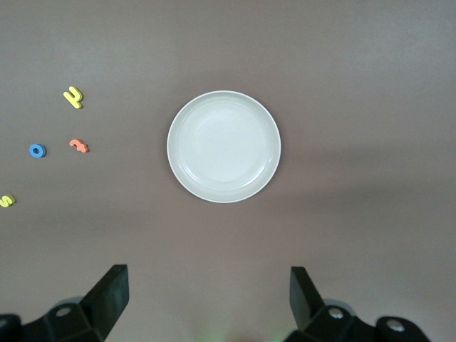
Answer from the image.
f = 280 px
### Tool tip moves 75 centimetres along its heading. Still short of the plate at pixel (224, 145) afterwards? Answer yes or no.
No.

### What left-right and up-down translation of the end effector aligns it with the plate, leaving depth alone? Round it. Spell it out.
Zero centimetres to the right, then seven centimetres up.

